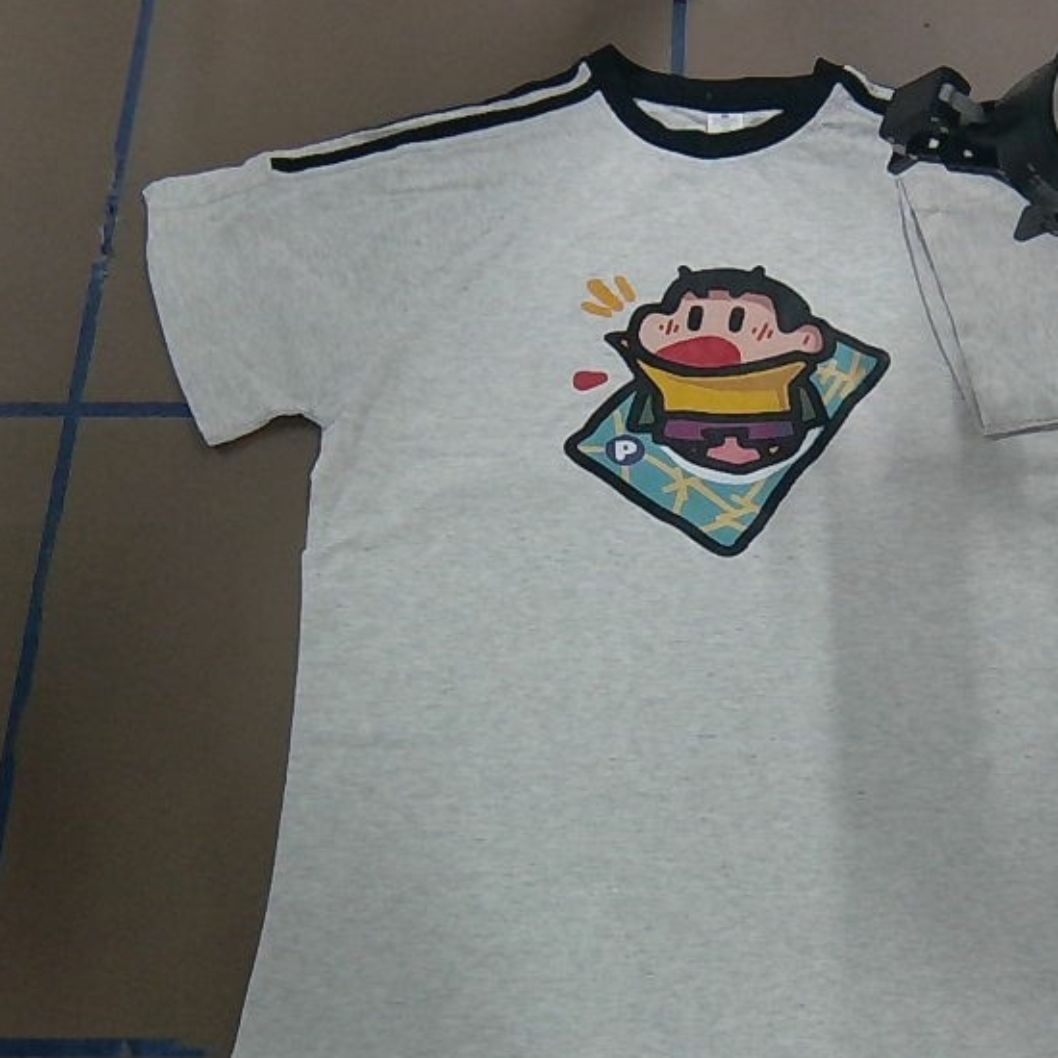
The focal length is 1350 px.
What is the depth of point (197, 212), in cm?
94.1
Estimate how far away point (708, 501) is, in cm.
87.1
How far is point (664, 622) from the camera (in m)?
0.845
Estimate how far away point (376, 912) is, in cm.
78.0
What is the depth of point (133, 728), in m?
0.820
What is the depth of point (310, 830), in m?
0.795
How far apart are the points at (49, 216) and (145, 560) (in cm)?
27.7
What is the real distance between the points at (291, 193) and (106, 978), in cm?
53.1
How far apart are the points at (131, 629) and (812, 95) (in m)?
0.598
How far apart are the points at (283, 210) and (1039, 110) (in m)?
0.540
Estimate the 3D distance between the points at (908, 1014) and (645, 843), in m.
0.179
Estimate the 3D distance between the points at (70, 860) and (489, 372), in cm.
39.6
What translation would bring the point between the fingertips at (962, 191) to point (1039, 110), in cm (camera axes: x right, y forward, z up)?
0.7, -16.3, -0.7
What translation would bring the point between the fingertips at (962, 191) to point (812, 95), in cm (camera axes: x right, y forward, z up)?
-8.0, 15.6, 11.4
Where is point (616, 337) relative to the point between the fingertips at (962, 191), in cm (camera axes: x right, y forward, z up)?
-21.8, 8.7, -7.5
